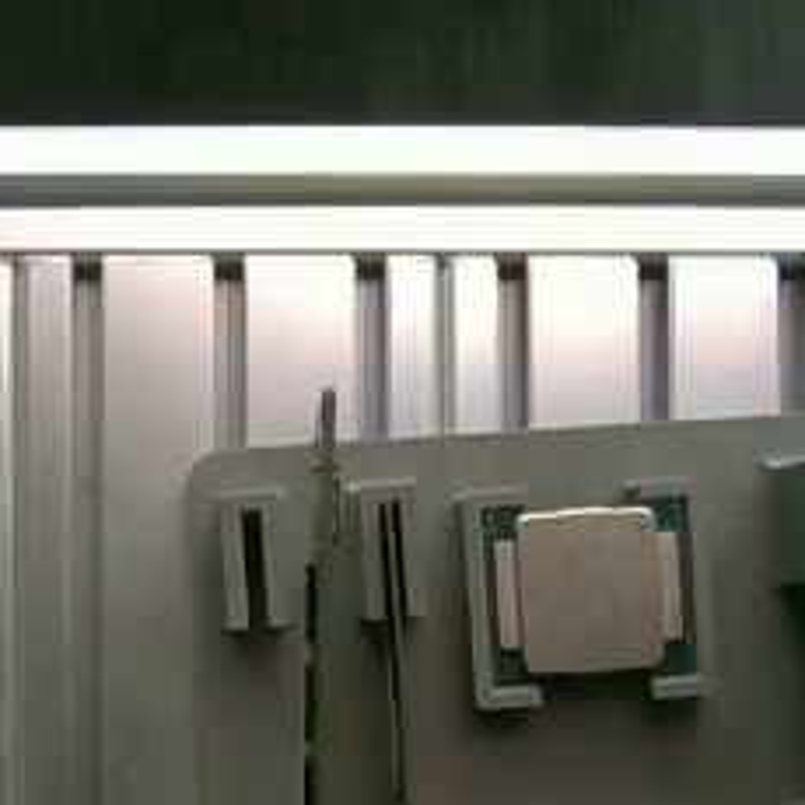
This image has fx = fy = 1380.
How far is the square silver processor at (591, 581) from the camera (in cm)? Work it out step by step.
Physical size: about 4.4 cm
Edge pixels: (587, 507), (598, 672)
Size in the image = sqrt((598 - 587)^2 + (672 - 507)^2) = 165 px
Distance = focal length * physical size / size in the image = 1380 * 4.4 / 165 = 36.8 cm
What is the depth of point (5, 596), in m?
0.386
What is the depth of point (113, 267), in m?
0.388
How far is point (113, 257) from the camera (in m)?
0.389
